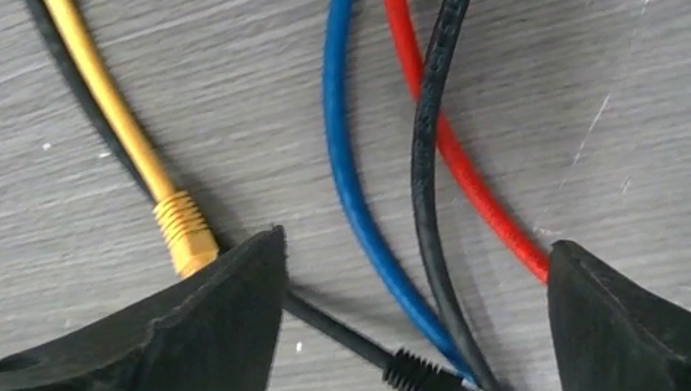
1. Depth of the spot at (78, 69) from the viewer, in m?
About 0.204 m
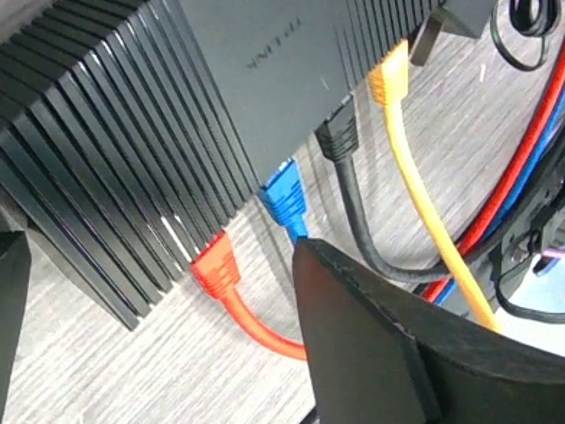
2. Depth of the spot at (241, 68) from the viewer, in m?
About 0.141 m
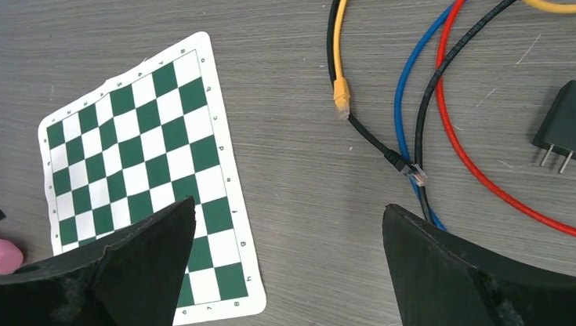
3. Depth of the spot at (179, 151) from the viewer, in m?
About 0.415 m
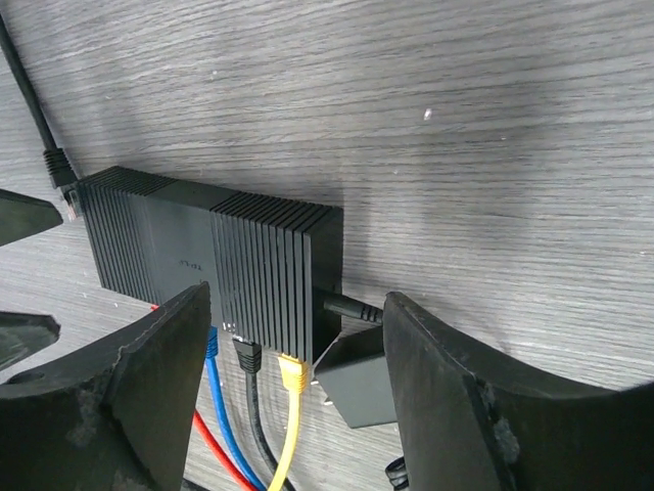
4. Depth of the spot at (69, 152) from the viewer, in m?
About 0.255 m
